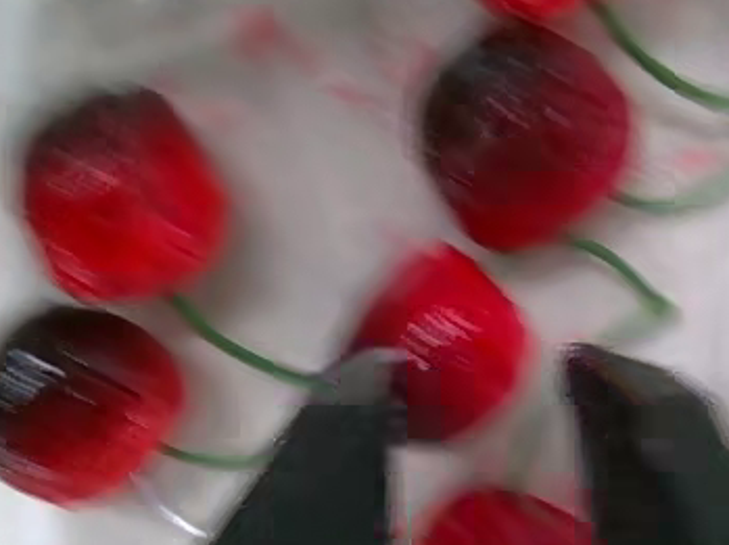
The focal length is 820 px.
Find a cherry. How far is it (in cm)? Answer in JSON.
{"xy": [80, 389], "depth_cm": 12.3}
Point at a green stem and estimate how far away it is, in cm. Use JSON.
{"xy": [182, 303], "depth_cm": 13.1}
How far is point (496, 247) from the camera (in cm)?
12.1
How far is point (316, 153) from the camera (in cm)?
12.8
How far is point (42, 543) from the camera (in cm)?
14.4
